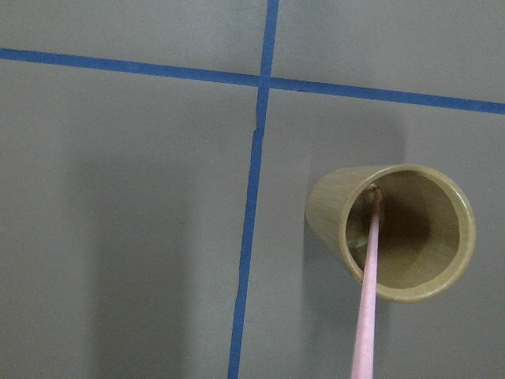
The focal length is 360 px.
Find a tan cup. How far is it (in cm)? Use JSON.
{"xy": [427, 233], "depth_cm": 26.1}
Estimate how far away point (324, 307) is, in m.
0.35
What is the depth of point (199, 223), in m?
0.34
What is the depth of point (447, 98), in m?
0.34
